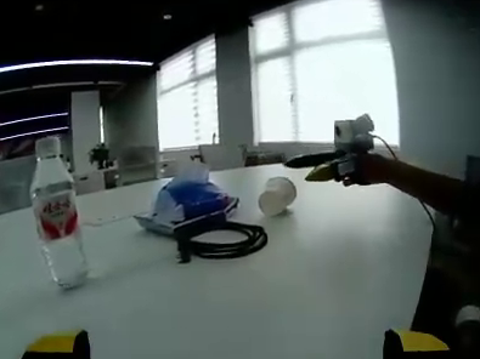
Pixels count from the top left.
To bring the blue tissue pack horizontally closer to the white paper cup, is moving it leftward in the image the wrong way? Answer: yes
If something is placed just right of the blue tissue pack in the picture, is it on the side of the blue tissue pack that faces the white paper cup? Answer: yes
